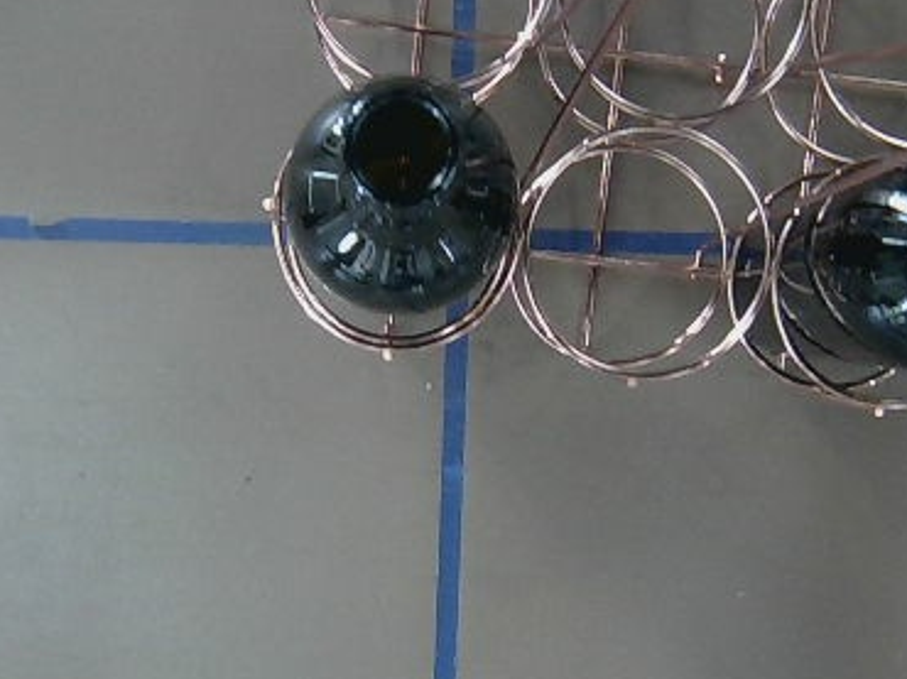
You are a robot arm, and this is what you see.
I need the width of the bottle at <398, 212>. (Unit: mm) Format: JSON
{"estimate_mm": 70}
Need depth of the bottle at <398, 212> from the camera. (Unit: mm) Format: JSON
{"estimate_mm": 251}
